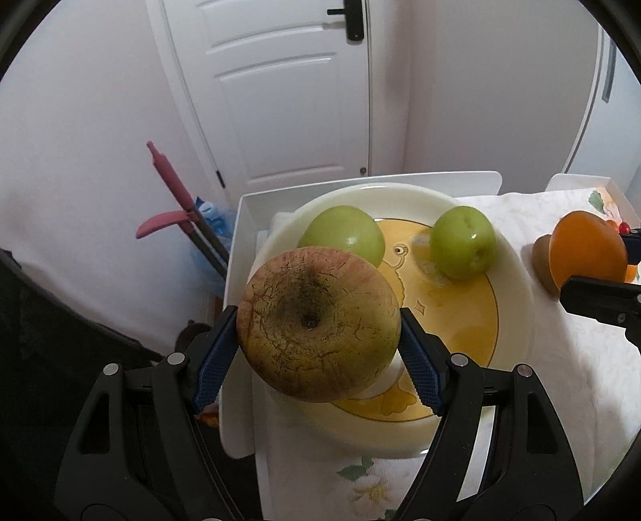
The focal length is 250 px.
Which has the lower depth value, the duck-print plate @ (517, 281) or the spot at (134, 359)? The duck-print plate @ (517, 281), by the look of it.
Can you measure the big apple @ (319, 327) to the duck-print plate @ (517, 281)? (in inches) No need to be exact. Straight line: 6 inches.
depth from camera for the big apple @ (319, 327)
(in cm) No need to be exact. I'd estimate 8 centimeters.
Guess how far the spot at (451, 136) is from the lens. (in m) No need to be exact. It's 0.69 meters away.
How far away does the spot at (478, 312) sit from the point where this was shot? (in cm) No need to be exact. It's 15 centimeters away.
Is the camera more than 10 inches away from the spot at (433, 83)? Yes.
